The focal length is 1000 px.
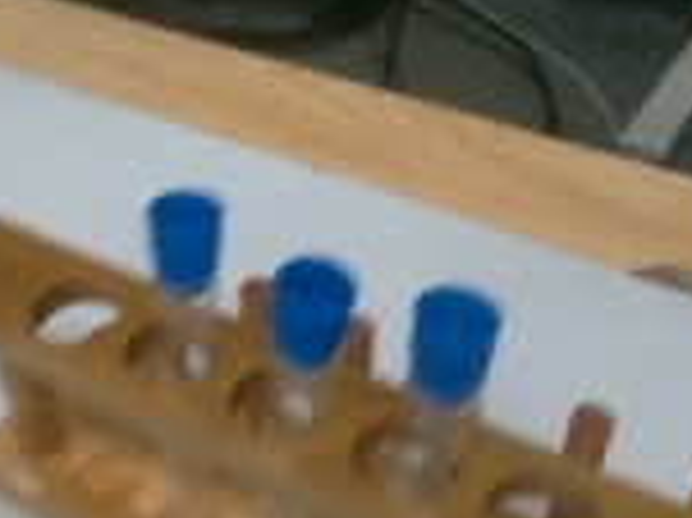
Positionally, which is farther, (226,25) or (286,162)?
(226,25)

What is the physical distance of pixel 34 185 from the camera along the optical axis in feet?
1.381

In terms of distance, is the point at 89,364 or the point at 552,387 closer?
the point at 89,364

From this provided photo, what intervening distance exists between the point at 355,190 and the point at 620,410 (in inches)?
5.67

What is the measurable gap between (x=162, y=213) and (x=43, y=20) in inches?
16.26

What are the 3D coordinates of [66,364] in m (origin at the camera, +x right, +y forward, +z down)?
(-0.066, 0.230, 0.025)

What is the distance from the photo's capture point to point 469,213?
43.8 centimetres

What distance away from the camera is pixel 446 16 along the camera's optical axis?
1.842m

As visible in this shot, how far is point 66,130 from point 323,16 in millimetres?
1351

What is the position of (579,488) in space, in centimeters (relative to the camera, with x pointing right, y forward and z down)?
(4.6, 20.5, 4.6)

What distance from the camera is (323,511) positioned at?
0.678ft

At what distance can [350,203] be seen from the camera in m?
0.411

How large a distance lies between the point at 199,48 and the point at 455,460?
1.279 feet

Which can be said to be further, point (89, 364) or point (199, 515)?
point (199, 515)

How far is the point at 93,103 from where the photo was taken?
0.470 m

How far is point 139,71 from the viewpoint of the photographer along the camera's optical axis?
1.739 feet

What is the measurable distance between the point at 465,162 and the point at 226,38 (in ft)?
4.200

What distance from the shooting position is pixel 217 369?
0.227m

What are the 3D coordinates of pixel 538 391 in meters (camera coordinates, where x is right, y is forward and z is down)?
(0.062, 0.336, 0.044)

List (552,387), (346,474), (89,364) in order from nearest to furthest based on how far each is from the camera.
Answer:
(346,474), (89,364), (552,387)

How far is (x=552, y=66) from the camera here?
1704 mm

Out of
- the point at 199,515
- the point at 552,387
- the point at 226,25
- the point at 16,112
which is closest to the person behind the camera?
the point at 199,515

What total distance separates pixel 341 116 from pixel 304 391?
1.010 feet
